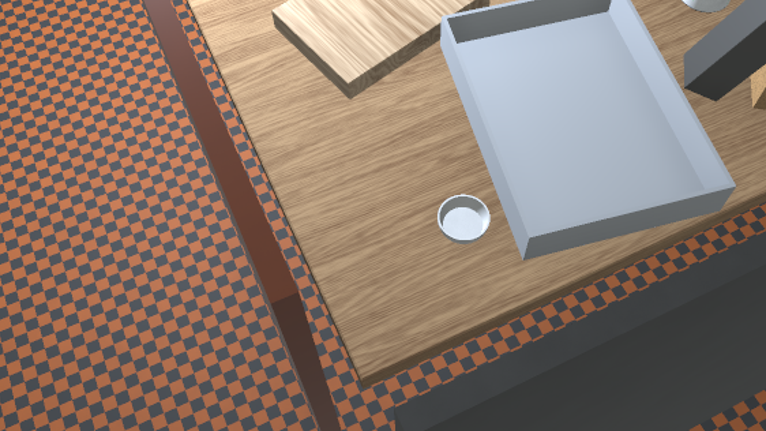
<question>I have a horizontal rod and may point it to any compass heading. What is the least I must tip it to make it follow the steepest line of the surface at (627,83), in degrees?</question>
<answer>0</answer>
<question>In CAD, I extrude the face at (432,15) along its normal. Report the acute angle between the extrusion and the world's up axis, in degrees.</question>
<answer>0</answer>
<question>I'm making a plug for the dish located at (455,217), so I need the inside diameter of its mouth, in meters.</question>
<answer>0.051</answer>
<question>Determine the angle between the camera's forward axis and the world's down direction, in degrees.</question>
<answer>30</answer>
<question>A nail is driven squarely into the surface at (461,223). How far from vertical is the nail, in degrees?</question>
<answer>0</answer>
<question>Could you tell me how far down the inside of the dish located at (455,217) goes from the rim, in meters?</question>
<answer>0.017</answer>
